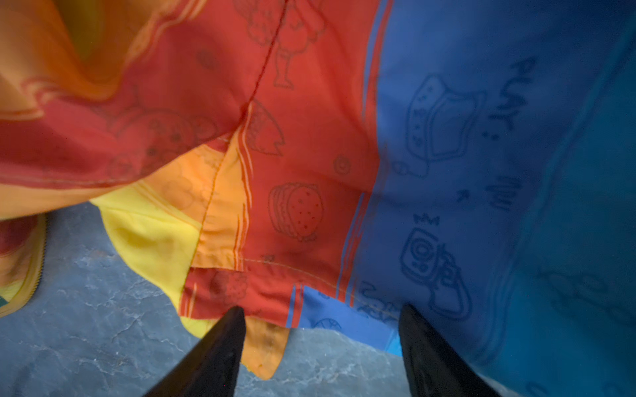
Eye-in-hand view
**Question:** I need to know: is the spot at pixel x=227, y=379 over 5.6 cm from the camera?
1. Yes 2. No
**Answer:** 1

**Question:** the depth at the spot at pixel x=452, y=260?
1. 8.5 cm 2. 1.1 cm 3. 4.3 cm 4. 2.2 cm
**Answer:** 1

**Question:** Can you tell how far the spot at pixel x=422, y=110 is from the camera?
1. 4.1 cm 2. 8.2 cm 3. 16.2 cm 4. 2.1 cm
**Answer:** 2

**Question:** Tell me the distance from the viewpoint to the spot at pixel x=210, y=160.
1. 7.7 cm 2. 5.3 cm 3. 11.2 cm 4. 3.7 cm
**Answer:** 3

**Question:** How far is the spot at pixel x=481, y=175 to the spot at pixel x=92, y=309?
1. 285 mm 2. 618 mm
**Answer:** 1

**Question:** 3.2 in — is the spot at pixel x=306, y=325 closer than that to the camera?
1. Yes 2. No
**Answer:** 2

